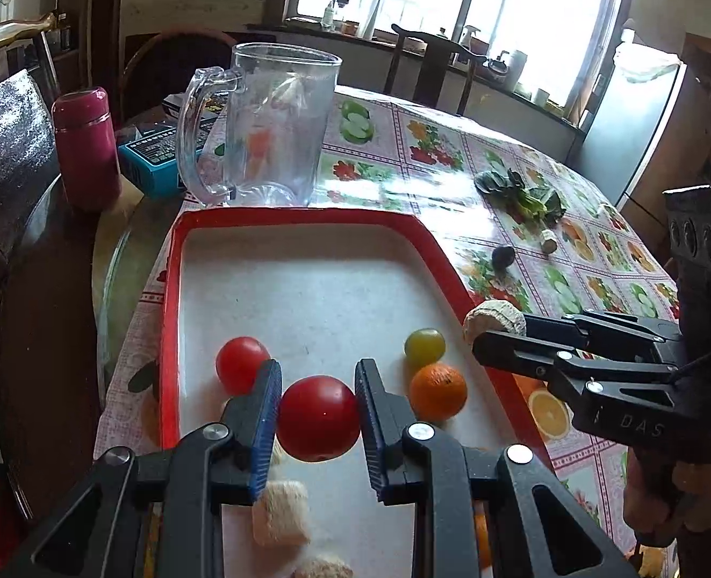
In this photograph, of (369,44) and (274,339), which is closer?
(274,339)

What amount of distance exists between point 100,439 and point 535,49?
7.094 ft

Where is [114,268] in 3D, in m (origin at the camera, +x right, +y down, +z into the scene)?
(-0.185, -0.015, 0.207)

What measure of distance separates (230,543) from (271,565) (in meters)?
0.023

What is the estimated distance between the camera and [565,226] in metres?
0.466

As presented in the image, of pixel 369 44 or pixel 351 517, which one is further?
pixel 369 44

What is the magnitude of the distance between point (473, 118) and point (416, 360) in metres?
1.663

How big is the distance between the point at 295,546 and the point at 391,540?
5.1 centimetres

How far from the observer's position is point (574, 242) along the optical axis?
447mm

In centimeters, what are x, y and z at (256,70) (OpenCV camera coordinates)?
(-6.0, -14.2, 17.4)

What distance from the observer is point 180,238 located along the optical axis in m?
0.212

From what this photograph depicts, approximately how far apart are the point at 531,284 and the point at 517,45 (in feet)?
5.796

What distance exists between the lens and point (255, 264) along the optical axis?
0.239 m

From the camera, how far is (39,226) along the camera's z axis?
9.41 inches

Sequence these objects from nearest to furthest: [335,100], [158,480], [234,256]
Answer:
1. [158,480]
2. [234,256]
3. [335,100]

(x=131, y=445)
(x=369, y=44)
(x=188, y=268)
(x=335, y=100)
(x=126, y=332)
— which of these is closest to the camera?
(x=131, y=445)

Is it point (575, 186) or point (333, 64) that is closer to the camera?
point (333, 64)

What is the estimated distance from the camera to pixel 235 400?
0.092 metres

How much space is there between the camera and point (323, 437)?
0.103 m

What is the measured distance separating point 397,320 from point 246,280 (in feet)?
0.371

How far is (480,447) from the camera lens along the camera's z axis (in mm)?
190

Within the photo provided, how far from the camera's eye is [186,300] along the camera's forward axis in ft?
0.646

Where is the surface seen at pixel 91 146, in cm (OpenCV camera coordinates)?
(-25.6, -14.3, 22.7)
